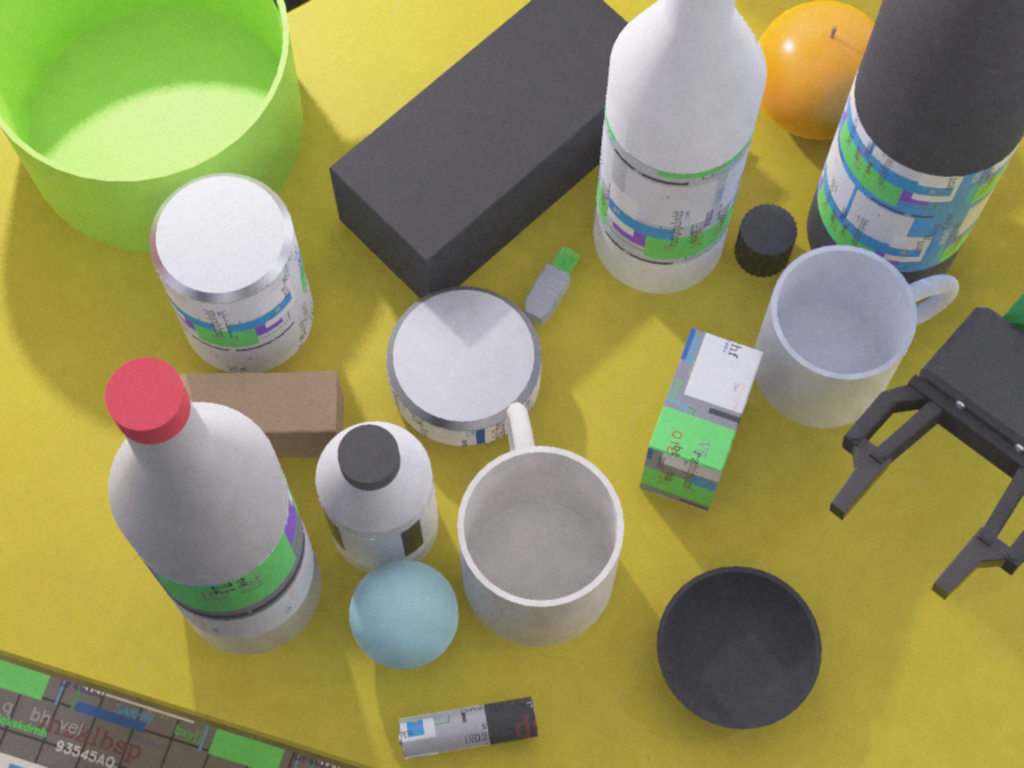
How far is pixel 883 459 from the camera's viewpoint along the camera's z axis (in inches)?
33.61

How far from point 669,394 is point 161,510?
0.292m

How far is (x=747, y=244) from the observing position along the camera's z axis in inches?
39.72

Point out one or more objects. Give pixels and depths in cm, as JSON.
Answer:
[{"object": "plug", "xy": [550, 286], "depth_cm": 101.7}, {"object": "battery", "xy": [467, 727], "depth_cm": 92.5}]

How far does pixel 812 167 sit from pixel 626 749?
36.0 cm

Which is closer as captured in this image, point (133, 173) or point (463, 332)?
point (463, 332)

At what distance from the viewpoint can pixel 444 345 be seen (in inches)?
38.70

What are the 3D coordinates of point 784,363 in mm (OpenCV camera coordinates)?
(144, -11, 951)

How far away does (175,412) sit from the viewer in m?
0.687

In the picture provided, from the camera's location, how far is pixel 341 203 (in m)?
1.018

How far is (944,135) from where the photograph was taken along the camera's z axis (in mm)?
848

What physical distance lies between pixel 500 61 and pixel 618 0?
12.8 centimetres

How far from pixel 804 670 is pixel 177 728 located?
0.803 m

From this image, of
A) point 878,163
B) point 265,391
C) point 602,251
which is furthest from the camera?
point 602,251

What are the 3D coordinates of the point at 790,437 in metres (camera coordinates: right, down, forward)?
(0.155, 0.030, 1.001)

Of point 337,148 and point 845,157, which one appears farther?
point 337,148

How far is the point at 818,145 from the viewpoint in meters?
1.065

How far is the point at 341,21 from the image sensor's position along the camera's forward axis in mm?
1095
